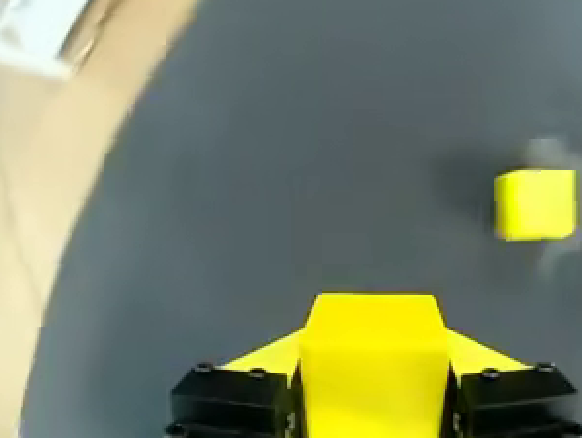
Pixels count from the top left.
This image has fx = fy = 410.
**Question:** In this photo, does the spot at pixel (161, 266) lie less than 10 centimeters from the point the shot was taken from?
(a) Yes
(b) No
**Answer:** b

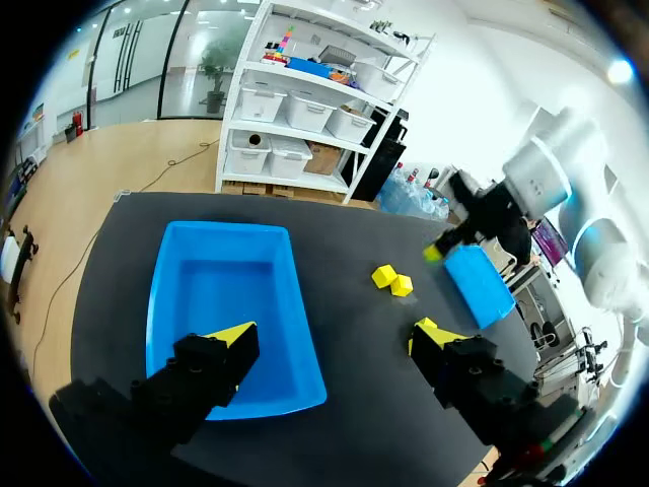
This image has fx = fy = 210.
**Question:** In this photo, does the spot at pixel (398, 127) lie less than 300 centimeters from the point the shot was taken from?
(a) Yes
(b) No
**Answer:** a

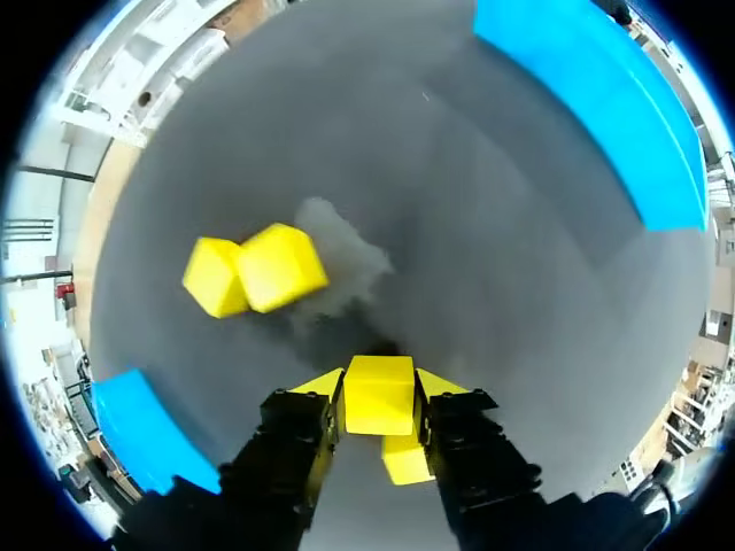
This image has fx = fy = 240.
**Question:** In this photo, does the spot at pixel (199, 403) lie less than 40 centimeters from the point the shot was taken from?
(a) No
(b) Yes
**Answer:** b

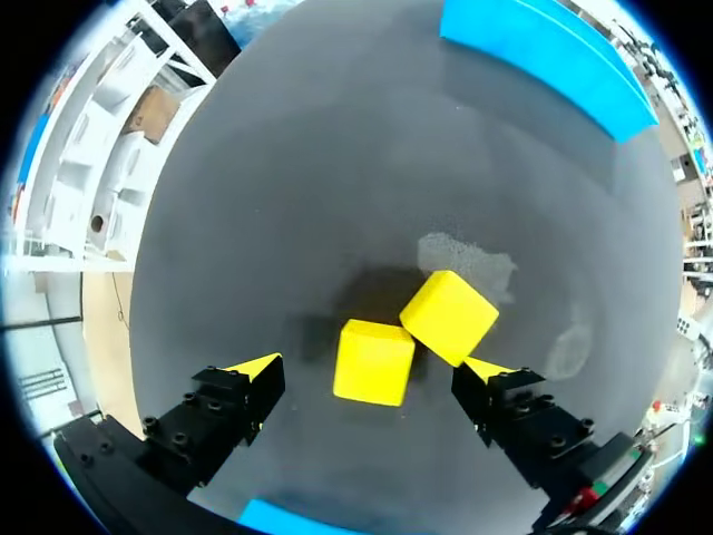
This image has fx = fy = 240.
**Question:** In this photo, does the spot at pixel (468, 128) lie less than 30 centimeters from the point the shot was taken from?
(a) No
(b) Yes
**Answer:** b

